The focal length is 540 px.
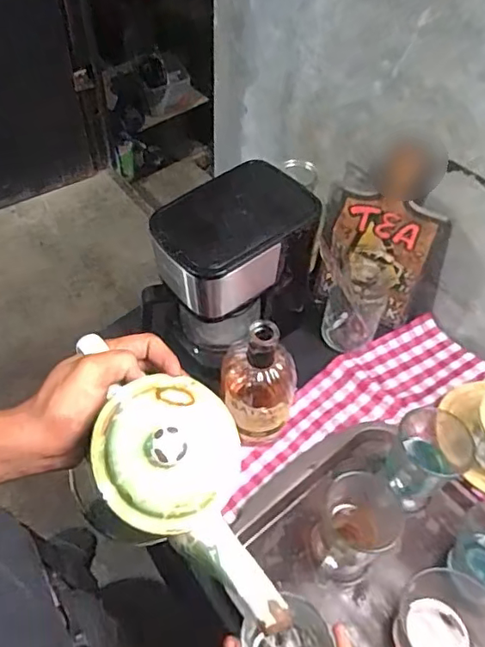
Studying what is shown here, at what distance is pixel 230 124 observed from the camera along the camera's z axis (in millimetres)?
1062

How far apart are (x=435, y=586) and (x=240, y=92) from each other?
0.805 meters

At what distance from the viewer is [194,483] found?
343 millimetres

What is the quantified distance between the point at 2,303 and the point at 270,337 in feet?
4.341

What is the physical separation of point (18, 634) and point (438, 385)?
65.9 cm

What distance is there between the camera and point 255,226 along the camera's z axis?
2.164ft

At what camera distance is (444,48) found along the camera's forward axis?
2.117 feet

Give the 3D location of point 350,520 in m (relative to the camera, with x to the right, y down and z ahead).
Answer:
(0.110, 0.205, 0.647)

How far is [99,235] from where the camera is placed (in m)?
1.819

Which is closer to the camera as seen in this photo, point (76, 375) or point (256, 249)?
point (76, 375)

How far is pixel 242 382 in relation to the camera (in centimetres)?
68.7

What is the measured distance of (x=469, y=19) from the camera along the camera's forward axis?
23.80 inches

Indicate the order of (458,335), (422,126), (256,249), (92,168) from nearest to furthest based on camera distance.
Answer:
(256,249) < (422,126) < (458,335) < (92,168)

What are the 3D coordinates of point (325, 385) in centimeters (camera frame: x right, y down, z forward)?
(11.4, 8.4, 83.8)

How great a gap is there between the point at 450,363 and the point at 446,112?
0.362 m

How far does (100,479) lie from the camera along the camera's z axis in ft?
1.133

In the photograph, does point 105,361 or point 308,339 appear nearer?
point 105,361

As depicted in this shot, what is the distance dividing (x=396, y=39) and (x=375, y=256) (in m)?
0.302

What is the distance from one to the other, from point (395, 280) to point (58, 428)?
61.5 cm

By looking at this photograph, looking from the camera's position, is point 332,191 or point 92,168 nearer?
point 332,191

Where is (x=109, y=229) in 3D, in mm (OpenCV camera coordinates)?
(-465, -333, 1831)

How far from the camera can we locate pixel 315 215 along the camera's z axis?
0.680 m

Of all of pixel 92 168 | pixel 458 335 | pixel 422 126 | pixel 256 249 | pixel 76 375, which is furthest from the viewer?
pixel 92 168
